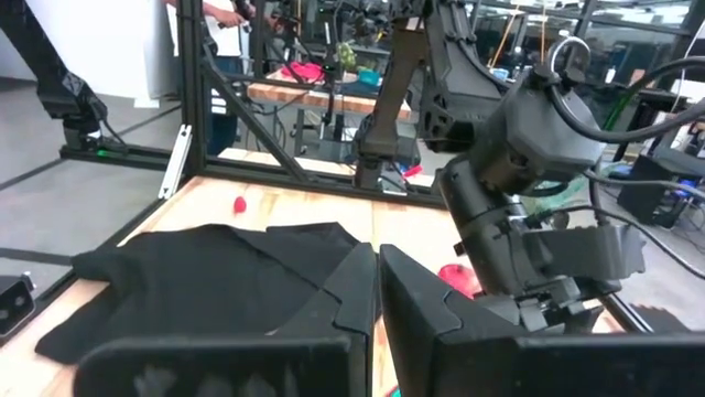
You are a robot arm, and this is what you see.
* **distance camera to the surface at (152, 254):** 1.5 feet
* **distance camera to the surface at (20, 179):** 7.5 feet
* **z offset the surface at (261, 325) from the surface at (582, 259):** 0.6 feet
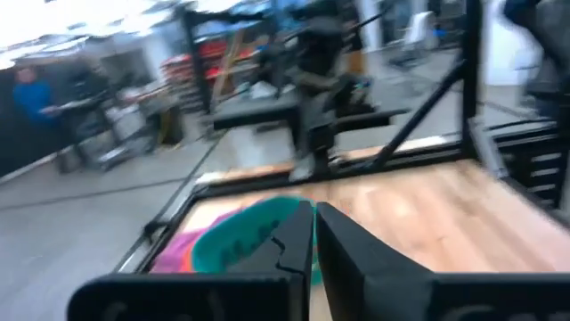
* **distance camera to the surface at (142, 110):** 13.0 feet
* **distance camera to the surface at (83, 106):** 12.0 feet
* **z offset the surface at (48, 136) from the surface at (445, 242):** 10.3 feet
